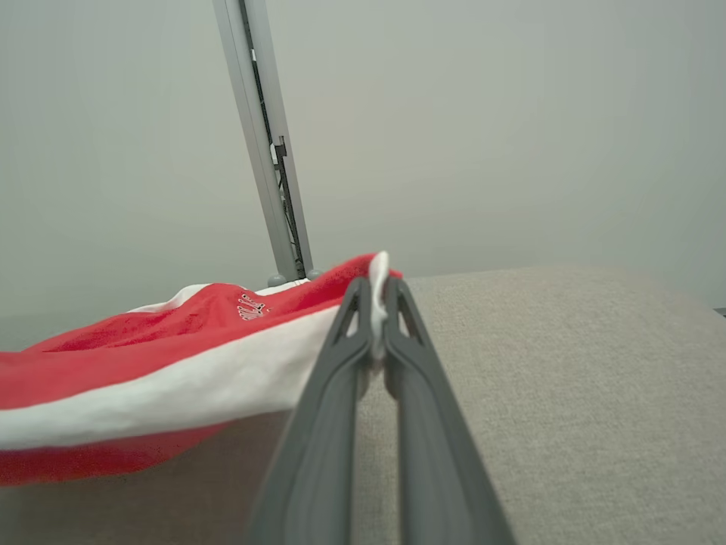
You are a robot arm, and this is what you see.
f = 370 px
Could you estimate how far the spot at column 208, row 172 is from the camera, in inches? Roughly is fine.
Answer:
26 inches
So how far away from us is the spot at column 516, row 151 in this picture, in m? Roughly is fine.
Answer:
0.62 metres
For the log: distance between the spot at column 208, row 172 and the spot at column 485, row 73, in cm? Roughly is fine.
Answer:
49 centimetres
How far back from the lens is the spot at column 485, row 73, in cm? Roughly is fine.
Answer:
57 centimetres
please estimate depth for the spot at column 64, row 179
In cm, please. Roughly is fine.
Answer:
66 centimetres
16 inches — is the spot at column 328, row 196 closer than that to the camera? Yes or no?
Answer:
no
